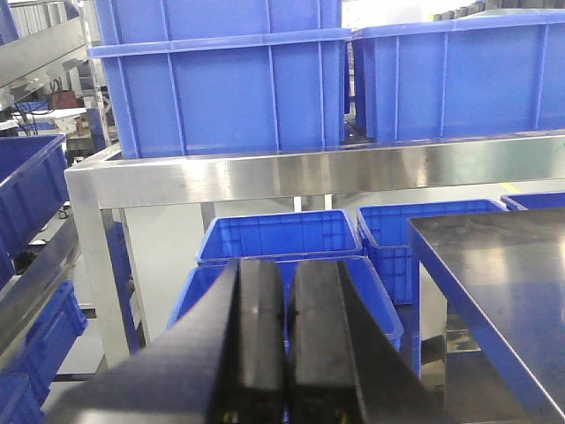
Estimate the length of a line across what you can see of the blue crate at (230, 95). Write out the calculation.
Real span ≈ 32.0 cm
Edge pixels: (113, 105), (343, 87)
Span in the image = √((343 - 113)² + (105 - 87)²) = 231 px
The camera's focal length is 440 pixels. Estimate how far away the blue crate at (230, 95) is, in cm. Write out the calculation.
Distance from the camera = focal length × real span / span in the image = 440 × 32.0 / 231 = 61.0 cm
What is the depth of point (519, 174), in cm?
58.3
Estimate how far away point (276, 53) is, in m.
0.578
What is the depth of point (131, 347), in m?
0.662
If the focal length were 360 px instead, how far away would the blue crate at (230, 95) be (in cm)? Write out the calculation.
Distance from the camera = focal length × real span / span in the image = 360 × 32.0 / 231 = 49.9 cm
